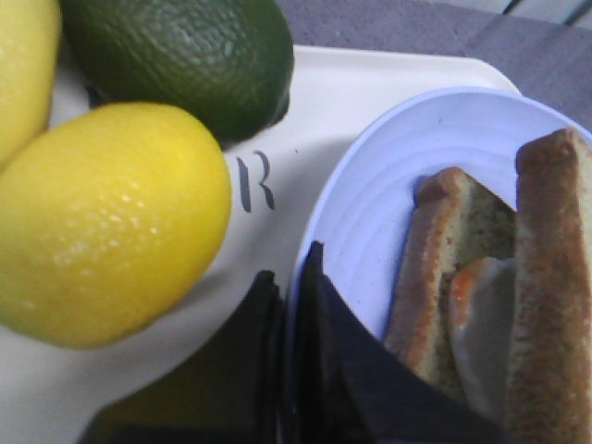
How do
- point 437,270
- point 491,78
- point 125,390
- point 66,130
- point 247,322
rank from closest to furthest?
point 247,322
point 66,130
point 125,390
point 437,270
point 491,78

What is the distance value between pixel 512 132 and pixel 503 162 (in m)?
0.016

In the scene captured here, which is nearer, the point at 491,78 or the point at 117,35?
the point at 117,35

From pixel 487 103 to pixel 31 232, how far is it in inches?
6.92

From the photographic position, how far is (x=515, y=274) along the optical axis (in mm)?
158

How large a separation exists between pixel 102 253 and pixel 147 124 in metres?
0.040

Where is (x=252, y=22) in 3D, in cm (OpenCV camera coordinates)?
(-1.6, -6.4, 16.4)

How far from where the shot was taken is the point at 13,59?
121 millimetres

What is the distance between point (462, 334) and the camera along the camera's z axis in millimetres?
164

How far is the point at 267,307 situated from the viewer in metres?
0.101

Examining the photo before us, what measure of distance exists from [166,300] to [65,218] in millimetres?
35

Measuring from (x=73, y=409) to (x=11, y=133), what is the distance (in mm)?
81

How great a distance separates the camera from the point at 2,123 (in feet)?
0.382

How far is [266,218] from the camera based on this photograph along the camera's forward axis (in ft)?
0.666

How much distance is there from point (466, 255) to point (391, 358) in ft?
0.378

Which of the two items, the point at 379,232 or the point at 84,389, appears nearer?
the point at 84,389

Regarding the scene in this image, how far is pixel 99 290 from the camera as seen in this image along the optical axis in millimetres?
113

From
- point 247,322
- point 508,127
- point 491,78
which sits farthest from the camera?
point 491,78

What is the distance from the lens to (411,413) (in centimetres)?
6.1

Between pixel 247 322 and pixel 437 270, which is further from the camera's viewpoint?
pixel 437 270

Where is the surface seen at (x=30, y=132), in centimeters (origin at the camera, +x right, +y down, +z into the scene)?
(-7.1, -1.8, 12.2)

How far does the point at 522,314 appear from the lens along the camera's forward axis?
14.6 cm

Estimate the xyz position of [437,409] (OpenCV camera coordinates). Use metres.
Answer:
(0.020, 0.029, 0.063)
